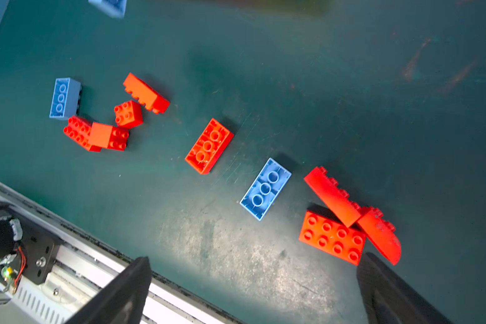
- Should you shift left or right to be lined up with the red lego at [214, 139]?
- left
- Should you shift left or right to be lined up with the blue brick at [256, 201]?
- right
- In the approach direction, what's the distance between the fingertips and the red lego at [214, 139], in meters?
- 0.198 m
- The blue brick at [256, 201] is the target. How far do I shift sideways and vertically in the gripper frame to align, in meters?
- right by 0.017 m, down by 0.085 m
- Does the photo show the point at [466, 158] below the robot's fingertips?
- no
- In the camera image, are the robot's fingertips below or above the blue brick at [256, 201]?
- below
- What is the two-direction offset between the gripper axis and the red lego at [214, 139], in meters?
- left by 0.037 m, down by 0.029 m
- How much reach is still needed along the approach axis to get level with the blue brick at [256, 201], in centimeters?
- 14.6 cm
